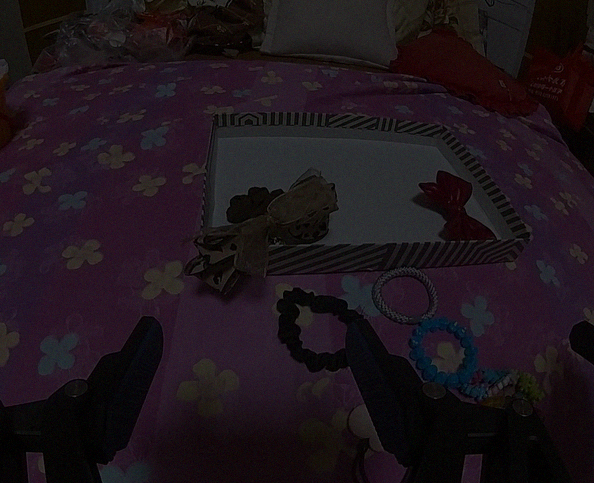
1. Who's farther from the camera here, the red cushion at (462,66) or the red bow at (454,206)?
the red cushion
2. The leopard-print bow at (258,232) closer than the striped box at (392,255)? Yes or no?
yes
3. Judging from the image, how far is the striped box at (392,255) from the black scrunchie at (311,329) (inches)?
4 inches
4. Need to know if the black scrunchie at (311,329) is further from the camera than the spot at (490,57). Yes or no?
no
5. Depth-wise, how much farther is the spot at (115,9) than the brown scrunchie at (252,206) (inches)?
17 inches
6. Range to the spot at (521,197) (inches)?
16 inches
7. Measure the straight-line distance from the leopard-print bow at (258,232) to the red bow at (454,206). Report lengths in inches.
9 inches
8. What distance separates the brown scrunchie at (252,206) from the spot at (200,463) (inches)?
8 inches
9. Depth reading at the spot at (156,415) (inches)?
7 inches
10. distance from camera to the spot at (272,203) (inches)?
10 inches
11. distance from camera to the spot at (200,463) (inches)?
6 inches
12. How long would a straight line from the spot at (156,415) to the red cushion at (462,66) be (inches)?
37 inches
